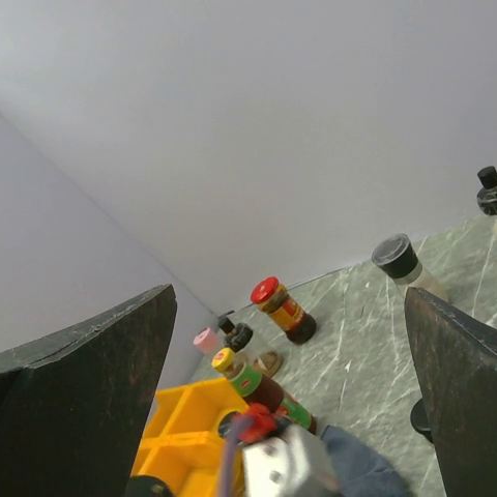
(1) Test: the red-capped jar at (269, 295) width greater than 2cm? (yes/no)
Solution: yes
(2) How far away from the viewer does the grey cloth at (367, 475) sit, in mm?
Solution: The z-distance from the camera to the grey cloth at (367, 475) is 460mm.
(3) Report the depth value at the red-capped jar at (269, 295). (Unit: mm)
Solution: The red-capped jar at (269, 295) sits 758mm from the camera.
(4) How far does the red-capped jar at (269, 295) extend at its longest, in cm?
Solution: Lengthwise, the red-capped jar at (269, 295) comes in at around 14.6cm.
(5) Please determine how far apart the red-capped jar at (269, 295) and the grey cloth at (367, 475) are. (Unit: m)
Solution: The direct distance between the red-capped jar at (269, 295) and the grey cloth at (367, 475) works out to 0.368m.
